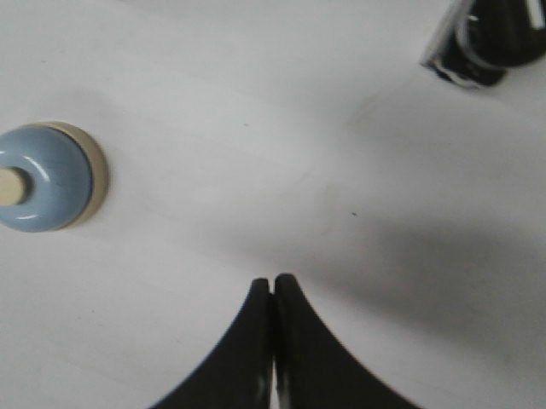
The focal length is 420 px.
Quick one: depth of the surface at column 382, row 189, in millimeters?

~233 mm

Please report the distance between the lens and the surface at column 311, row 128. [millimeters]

~231 mm

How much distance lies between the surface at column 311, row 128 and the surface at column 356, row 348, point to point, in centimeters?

~13.3 cm

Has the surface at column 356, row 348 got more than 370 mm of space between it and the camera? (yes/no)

No

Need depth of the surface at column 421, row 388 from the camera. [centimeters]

~25.2 cm

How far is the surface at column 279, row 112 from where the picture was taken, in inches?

~9.1 in

